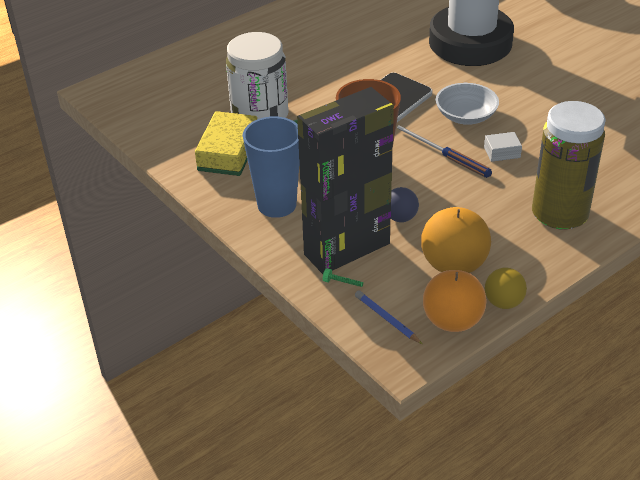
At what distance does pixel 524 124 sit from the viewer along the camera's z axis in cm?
131.3

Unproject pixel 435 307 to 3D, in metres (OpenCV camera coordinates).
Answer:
(0.114, 0.067, 1.024)

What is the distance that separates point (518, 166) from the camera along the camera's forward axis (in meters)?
1.251

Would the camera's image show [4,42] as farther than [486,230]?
Yes

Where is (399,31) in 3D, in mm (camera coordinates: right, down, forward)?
(114, -299, 1486)

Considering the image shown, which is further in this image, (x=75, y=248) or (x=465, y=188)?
(x=75, y=248)

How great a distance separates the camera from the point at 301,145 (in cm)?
103.7

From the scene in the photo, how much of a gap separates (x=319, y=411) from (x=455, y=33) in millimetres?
728

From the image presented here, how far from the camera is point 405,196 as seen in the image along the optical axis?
3.791ft

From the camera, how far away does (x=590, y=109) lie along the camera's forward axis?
1.100 meters

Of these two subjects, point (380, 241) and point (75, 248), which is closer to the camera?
point (380, 241)

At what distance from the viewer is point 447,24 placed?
4.691ft

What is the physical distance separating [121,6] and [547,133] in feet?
2.210

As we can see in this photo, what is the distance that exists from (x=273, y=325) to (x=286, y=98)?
0.735m

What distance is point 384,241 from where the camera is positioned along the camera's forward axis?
3.759ft

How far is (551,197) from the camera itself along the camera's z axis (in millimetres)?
1134

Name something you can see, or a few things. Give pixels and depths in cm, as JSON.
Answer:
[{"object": "screwdriver", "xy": [455, 156], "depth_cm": 125.1}, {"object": "bolt", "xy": [330, 276], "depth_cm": 110.7}]

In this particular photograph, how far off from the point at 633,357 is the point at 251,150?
1.040 m
